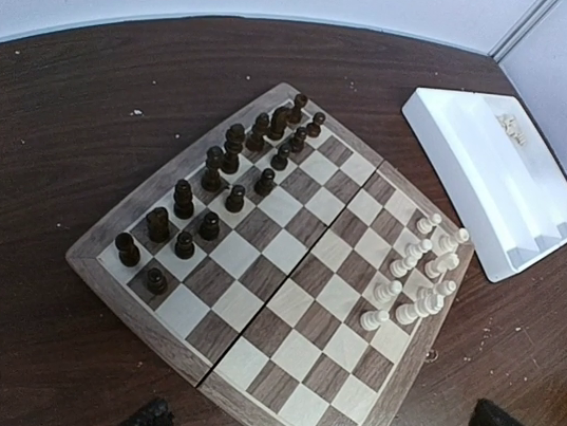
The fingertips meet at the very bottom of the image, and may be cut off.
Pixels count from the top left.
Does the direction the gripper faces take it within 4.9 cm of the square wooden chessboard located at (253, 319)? No
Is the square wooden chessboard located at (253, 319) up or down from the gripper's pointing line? Down
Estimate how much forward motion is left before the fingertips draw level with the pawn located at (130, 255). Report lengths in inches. 5.7 in
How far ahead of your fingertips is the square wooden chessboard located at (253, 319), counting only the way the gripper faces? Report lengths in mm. 150 mm
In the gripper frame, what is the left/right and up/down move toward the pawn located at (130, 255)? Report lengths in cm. 14.0 cm to the left and 2.0 cm down
